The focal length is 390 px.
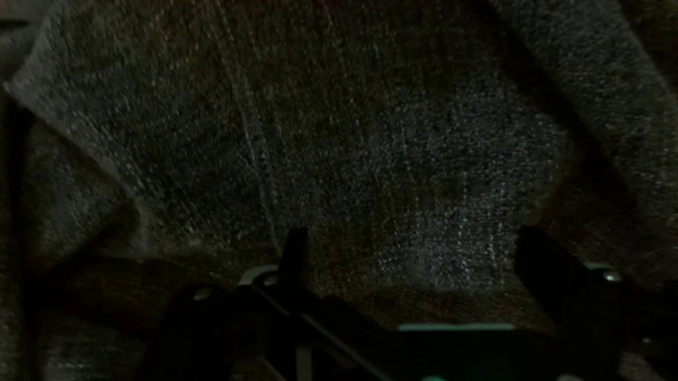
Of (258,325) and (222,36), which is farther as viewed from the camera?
(222,36)

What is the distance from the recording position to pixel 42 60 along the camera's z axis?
225 millimetres

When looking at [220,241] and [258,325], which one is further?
[220,241]

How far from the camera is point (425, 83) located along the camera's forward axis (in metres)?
0.220

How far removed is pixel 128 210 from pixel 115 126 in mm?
51

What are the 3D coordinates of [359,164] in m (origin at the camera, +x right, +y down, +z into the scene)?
(0.011, -0.017, 0.230)

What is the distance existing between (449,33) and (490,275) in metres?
0.145

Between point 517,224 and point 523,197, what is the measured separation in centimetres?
1.6

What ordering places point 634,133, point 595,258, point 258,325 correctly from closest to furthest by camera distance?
point 258,325 < point 634,133 < point 595,258

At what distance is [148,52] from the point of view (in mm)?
228

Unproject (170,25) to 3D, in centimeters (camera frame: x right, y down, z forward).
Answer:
(-9.9, -9.7, 22.6)

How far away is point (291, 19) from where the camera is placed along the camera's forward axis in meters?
0.216

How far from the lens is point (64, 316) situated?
0.792 feet

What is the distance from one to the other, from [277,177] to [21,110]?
0.161 meters

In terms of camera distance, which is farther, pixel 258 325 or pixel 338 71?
pixel 338 71

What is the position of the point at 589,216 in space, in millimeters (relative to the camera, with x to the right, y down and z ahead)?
(157, 15, 248)

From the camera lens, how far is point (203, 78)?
0.750ft

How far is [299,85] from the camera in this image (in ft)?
0.732

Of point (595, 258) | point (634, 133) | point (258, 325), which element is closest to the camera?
point (258, 325)

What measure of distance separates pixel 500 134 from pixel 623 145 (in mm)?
60

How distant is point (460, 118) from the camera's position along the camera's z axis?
0.224 m

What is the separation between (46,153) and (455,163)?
0.243 meters

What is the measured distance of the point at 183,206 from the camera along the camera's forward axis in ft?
0.733
